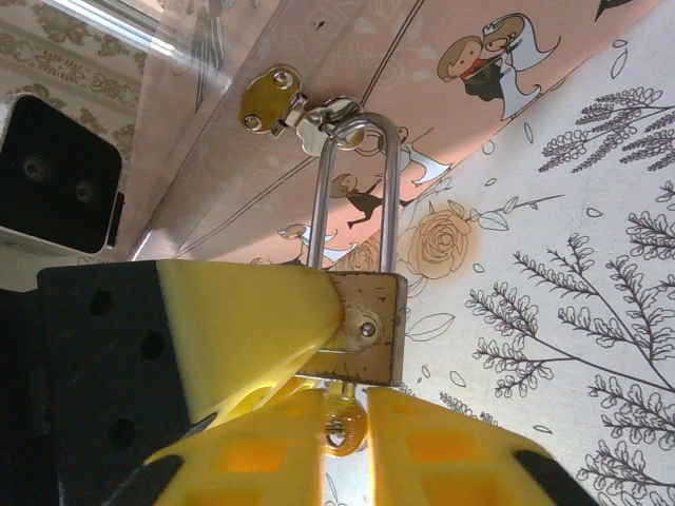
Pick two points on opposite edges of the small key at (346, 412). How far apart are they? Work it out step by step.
Real span ≈ 1.7 cm
Edges: (346, 383), (346, 454)
Span in the image = 454 - 383 = 71 px
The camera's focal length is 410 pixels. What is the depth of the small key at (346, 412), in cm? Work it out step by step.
Distance = focal length · real span / span in the image = 410 · 1.7 / 71 = 9.8 cm
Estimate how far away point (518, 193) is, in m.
0.131
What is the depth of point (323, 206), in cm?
11.5
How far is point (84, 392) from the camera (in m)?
0.082
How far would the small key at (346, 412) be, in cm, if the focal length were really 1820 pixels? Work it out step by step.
Distance = focal length · real span / span in the image = 1820 · 1.7 / 71 = 43.6 cm
